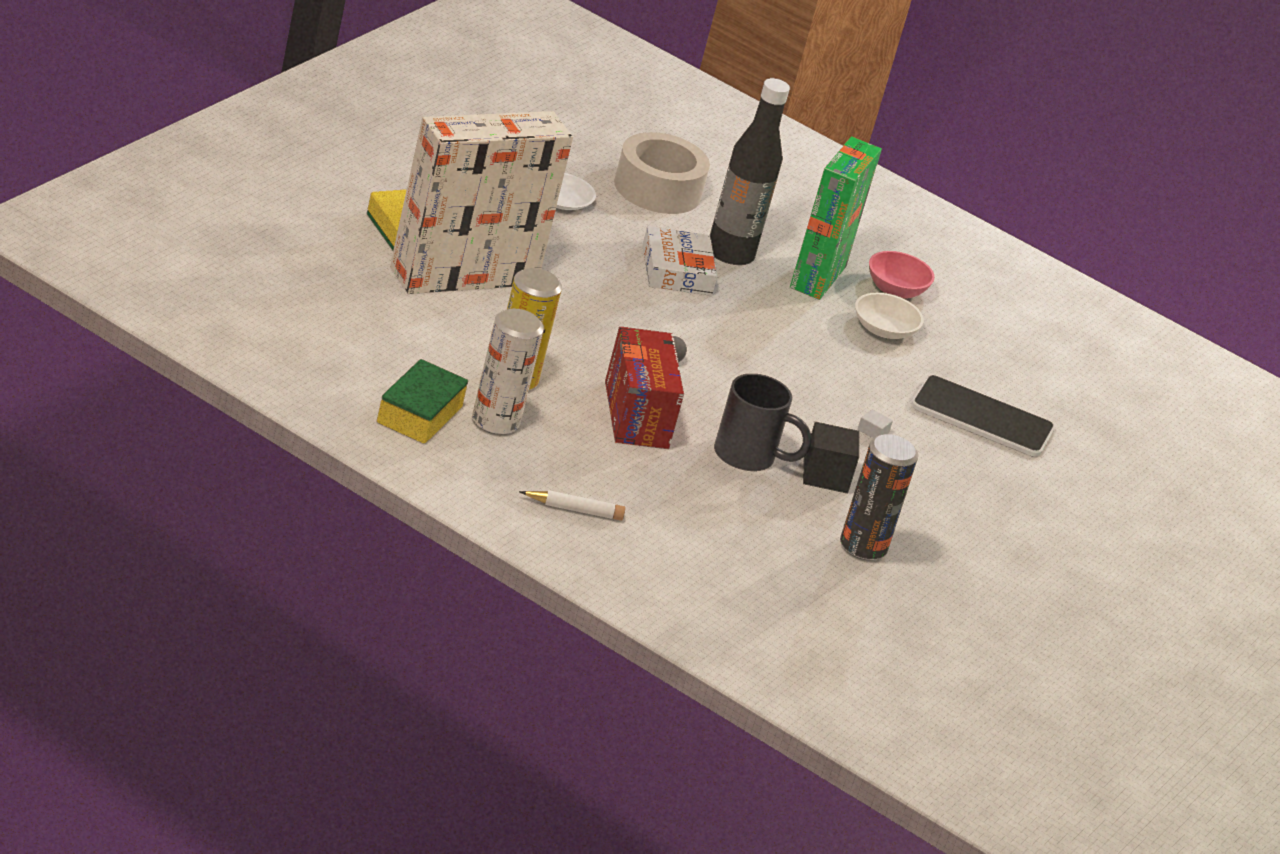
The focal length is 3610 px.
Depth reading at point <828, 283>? Its depth is about 4.27 m.
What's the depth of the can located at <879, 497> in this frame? That's 3.79 m.
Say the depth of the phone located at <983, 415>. The camera is 4.12 m from the phone located at <983, 415>.
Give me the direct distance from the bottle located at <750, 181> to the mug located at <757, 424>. About 0.43 m.
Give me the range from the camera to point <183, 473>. 4.86 m from the camera.
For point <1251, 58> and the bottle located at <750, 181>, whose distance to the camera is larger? Point <1251, 58> is further.
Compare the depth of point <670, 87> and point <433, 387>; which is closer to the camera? Going with point <433, 387>.
